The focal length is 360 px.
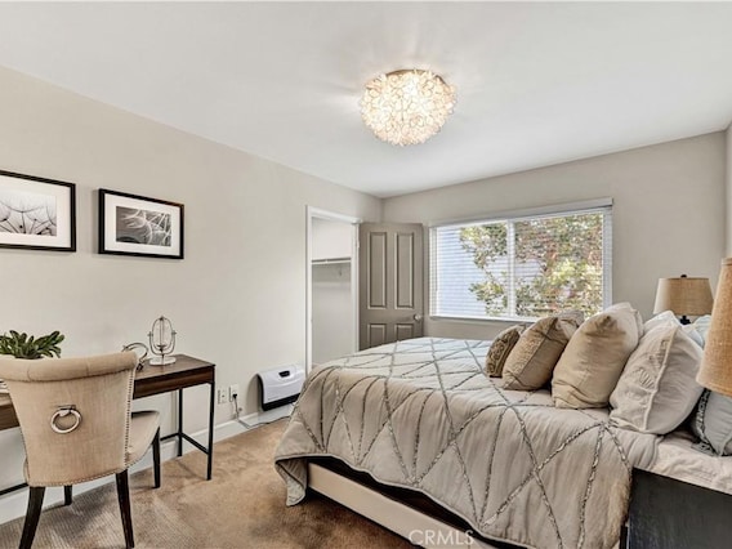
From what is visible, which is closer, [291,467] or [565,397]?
[565,397]

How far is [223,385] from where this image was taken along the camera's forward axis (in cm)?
301

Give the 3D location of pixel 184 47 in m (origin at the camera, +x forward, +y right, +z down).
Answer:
(1.75, -0.88, -1.11)

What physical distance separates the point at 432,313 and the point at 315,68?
3112 mm

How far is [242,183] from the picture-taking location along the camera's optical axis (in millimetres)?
3175

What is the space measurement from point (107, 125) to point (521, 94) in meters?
2.62

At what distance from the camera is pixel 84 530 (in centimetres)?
185

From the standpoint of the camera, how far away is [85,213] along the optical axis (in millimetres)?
2247

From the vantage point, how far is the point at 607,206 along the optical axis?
3.28m

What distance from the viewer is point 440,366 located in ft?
7.30

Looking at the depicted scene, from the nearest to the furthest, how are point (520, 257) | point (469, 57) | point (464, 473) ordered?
1. point (464, 473)
2. point (469, 57)
3. point (520, 257)

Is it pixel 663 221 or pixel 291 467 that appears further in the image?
pixel 663 221

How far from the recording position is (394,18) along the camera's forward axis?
5.19ft

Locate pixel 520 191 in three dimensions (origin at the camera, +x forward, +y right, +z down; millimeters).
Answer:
(3766, 1584, -857)

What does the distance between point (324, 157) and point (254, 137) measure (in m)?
0.68

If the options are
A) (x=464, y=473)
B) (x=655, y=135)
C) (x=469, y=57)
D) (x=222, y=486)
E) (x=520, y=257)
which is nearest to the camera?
(x=464, y=473)

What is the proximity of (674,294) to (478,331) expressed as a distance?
180cm

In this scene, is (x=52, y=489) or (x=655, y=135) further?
(x=655, y=135)

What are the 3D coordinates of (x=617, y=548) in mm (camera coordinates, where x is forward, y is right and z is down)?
(1178, 808, 879)

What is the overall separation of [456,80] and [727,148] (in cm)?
228

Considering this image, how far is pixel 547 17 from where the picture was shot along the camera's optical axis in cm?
158

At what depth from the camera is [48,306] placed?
208cm

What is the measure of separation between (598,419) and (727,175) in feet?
8.46
